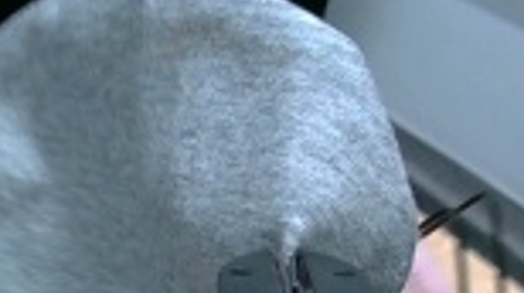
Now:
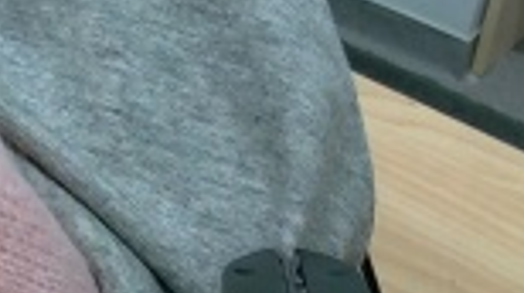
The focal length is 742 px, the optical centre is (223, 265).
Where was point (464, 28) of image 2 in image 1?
out of view
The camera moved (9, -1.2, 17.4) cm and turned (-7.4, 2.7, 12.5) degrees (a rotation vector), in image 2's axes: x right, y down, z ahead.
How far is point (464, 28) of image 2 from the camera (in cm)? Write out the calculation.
In image 1: out of view, so can't triangulate
Depth by eye ≈ 138.3 cm
